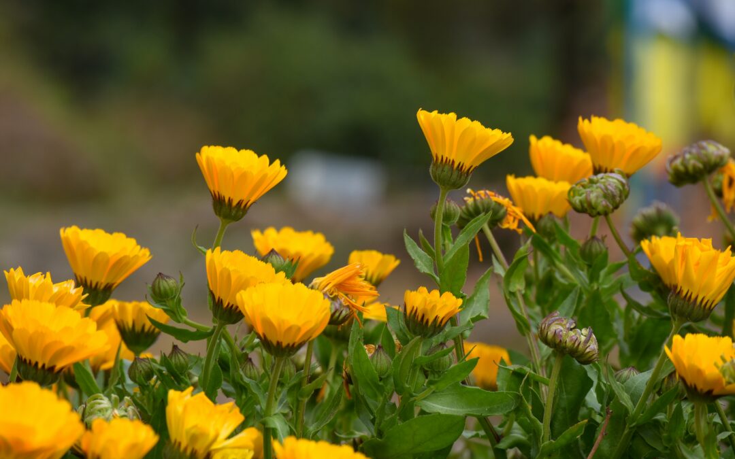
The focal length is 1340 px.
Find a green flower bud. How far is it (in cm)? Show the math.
Position in the image: (599, 194)
Edge pixels: (569, 202), (627, 185)
Span in the image = sqrt((627 - 569)^2 + (202 - 185)^2) = 60 px
Physical span ≈ 3.2 cm
Distance from the camera = focal length * physical span / span in the image = 1340 * 3.2 / 60 = 71.5 cm
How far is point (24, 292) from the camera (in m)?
0.609
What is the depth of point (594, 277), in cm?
74.3
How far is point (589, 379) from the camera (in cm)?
67.1
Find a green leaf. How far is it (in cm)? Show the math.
Position in the image: (416, 437)
Edge pixels: (363, 451), (464, 423)
Span in the image = sqrt((464 - 363)^2 + (451 - 423)^2) = 105 px
Physical span ≈ 4.8 cm
Distance from the camera = focal length * physical span / span in the image = 1340 * 4.8 / 105 = 61.3 cm
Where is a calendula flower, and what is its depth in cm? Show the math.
Position in the image: (459, 146)
Edge pixels: (426, 140), (508, 146)
Span in the image = sqrt((508 - 426)^2 + (146 - 140)^2) = 82 px
Physical span ≈ 4.2 cm
Distance from the camera = focal length * physical span / span in the image = 1340 * 4.2 / 82 = 68.6 cm
